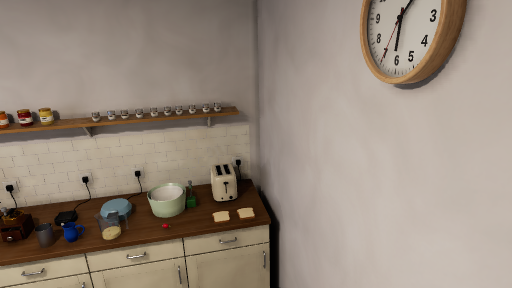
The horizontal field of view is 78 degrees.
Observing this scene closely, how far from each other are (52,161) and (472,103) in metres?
2.375

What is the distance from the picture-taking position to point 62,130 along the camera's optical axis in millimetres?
2090

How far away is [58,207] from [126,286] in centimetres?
75.2

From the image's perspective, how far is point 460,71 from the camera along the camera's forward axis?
614 millimetres

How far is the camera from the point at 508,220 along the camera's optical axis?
0.550 m

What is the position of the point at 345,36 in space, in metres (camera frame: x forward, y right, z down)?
(1.026, 0.292, -0.350)

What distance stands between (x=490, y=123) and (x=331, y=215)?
31.06 inches

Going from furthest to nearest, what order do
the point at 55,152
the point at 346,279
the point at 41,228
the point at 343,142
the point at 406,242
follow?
the point at 55,152, the point at 41,228, the point at 346,279, the point at 343,142, the point at 406,242

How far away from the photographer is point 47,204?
2.217m

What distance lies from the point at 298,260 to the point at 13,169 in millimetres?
1948

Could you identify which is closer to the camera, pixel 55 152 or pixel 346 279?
pixel 346 279

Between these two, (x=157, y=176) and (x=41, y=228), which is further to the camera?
(x=157, y=176)

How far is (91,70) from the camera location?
6.593ft

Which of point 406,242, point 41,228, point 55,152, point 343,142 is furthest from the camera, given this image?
point 55,152

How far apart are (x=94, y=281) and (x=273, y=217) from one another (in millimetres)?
1189

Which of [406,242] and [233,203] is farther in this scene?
[233,203]

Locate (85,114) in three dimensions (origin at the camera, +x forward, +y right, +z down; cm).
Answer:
(208.9, -113.2, -19.6)

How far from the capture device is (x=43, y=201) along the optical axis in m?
2.217

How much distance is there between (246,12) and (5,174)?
1938mm

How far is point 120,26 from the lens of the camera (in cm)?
196.4

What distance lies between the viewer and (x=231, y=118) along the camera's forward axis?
7.631 feet

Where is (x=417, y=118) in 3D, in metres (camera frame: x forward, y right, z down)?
(0.742, 0.381, -0.060)

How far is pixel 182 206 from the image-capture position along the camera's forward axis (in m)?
2.074
